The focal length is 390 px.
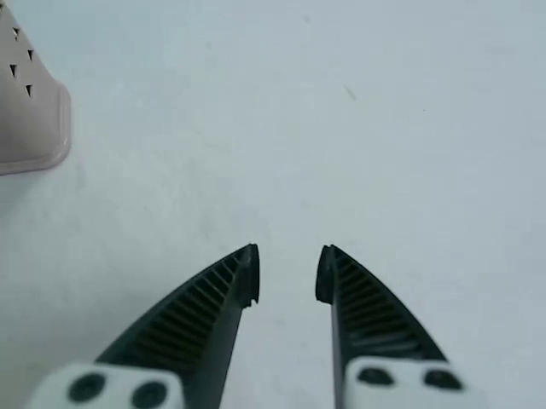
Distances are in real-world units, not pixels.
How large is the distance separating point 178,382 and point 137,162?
201 millimetres

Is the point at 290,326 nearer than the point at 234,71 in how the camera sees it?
Yes

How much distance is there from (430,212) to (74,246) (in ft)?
0.735

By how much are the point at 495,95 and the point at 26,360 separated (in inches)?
13.81

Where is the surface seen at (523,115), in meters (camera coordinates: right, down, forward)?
(0.186, -0.061, 0.284)

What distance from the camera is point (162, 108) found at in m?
0.272

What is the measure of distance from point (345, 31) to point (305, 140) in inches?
4.13

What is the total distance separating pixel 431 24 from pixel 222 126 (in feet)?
0.630

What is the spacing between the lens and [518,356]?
8.81 inches

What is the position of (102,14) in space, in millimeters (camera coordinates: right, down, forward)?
(-128, -144, 302)

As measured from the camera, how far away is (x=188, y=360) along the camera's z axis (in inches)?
3.33

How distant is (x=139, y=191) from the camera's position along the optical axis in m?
0.249

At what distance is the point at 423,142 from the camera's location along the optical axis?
273 mm

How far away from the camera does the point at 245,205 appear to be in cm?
24.9

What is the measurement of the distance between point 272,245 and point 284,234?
11 mm

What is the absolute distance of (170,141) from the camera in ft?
0.862

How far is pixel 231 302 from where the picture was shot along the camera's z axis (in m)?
0.111

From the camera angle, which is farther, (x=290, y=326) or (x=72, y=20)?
(x=72, y=20)

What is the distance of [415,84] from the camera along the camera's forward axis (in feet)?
0.955

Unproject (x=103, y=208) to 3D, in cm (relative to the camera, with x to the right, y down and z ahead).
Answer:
(-10.3, 0.6, 24.4)
